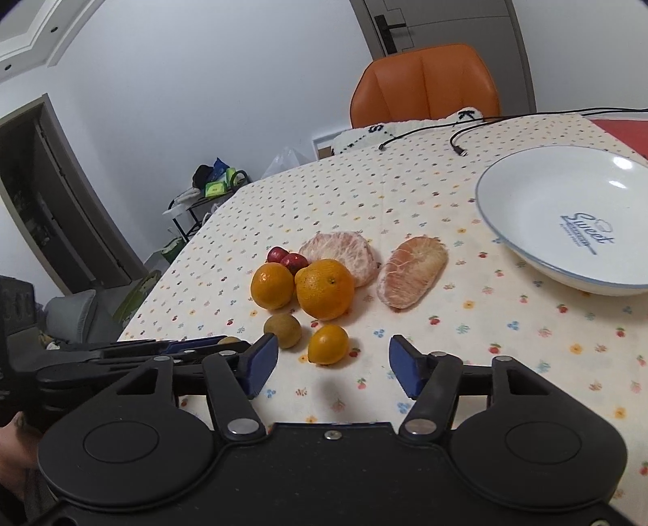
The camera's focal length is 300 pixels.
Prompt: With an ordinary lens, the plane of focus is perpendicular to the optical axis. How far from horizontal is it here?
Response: 56 degrees

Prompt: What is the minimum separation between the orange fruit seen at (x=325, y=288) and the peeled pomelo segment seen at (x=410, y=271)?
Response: 0.7 inches

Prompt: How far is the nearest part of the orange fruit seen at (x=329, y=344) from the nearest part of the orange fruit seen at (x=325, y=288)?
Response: 0.7 inches

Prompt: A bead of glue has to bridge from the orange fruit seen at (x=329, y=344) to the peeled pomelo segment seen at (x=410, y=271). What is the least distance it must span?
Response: 1.3 inches

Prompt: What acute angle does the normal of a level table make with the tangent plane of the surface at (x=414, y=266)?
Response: 60 degrees

